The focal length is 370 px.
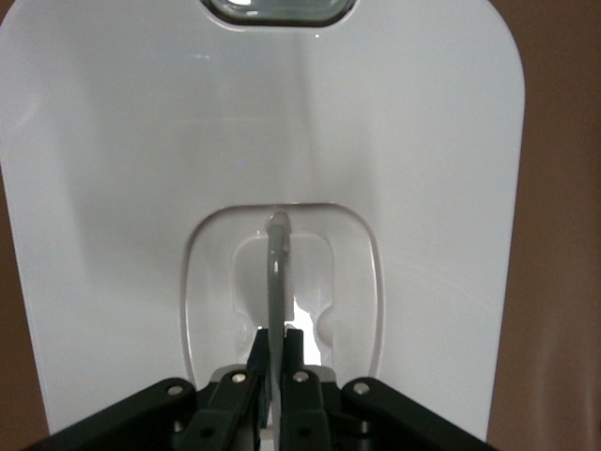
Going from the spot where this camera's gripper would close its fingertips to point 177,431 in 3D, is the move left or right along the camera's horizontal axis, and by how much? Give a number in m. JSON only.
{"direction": "left", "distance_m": 0.027}

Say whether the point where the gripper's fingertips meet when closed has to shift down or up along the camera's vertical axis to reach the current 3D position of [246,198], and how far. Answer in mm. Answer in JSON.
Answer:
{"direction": "up", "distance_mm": 80}

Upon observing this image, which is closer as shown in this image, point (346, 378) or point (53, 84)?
point (53, 84)

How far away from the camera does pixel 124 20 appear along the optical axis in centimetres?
18.3

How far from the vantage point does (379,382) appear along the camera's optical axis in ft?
0.37

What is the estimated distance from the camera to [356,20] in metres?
0.19

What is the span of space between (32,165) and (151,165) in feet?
0.20

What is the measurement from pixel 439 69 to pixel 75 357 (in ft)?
0.88

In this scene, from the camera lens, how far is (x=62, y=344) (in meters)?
0.21

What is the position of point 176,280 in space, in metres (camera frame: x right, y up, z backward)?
(-0.076, -0.030, -0.218)

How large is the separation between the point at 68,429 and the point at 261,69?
0.578 feet

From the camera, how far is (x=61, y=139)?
19.4 centimetres

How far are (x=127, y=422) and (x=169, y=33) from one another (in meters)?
0.18

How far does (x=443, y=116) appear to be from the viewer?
0.21 m

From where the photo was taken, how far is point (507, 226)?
0.23m

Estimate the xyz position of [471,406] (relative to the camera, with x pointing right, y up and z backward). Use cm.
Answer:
(11.3, -11.8, -24.2)

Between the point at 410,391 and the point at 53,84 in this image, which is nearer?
the point at 53,84

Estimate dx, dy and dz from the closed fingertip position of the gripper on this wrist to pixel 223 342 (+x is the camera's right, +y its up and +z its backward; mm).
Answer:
(-39, -7, -59)

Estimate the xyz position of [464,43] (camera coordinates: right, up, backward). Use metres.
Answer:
(0.089, 0.103, -0.199)

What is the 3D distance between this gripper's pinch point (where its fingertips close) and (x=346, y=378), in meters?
0.09

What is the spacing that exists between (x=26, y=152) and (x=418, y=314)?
244 mm

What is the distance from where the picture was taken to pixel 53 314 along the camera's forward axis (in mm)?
209

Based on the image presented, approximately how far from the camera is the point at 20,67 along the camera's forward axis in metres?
0.18

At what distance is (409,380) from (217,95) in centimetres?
21.1
